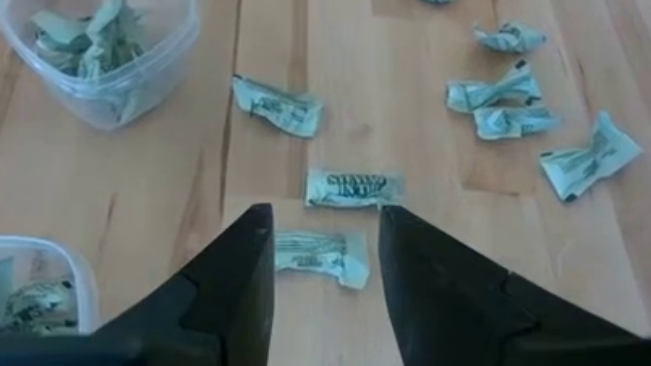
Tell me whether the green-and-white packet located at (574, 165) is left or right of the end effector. Right
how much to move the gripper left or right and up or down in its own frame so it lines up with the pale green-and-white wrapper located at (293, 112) 0.4 cm to the left, 3.3 cm down
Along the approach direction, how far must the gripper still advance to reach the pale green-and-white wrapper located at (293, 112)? 18.4 cm
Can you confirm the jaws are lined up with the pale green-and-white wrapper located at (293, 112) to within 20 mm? No
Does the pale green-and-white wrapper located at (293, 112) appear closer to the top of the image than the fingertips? Yes
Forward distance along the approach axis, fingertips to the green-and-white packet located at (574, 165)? 17.8 cm
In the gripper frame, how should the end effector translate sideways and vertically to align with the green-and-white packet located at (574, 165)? 15.6 cm to the right, 6.2 cm down
